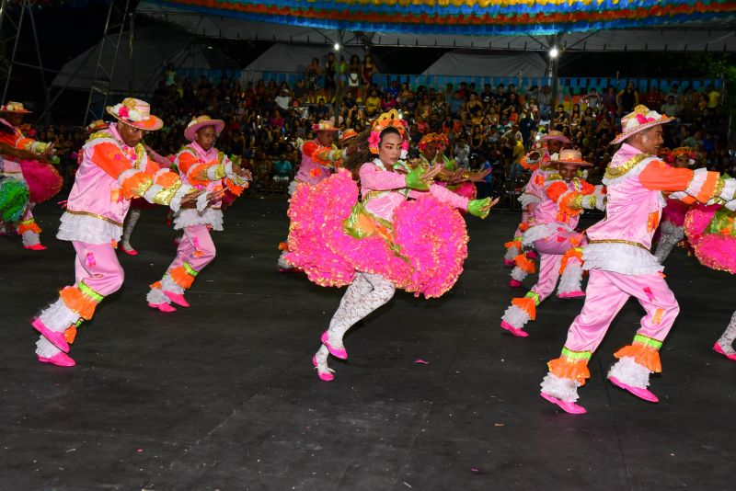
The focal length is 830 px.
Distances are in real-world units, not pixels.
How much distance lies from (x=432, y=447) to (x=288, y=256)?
1899mm

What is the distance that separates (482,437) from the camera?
15.1 feet

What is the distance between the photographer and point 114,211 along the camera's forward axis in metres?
5.77

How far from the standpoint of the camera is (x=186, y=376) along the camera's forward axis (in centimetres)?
557

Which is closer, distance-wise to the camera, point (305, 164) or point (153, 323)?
point (153, 323)

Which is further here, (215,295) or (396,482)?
(215,295)

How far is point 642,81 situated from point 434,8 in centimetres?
897

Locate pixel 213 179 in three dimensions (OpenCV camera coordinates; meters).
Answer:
(-1.33, -0.57, 7.21)

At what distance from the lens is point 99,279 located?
570 centimetres

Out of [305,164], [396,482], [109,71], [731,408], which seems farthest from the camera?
[109,71]

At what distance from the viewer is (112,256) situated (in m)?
5.77

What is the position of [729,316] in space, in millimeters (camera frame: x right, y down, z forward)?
(3555, 702, 8195)

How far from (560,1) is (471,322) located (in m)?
8.64

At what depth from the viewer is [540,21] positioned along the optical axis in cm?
1518

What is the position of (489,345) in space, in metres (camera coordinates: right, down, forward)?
(0.99, 0.81, 6.75)

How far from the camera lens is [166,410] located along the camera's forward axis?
191 inches

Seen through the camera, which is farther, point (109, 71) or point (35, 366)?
point (109, 71)

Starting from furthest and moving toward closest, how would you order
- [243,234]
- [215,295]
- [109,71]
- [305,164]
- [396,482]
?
1. [109,71]
2. [243,234]
3. [305,164]
4. [215,295]
5. [396,482]

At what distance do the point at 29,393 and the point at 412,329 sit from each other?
3.25 metres

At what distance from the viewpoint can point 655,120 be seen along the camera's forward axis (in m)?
5.16

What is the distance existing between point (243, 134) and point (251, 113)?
98 cm

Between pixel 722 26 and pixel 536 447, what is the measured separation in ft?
55.2

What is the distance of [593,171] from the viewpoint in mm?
19234
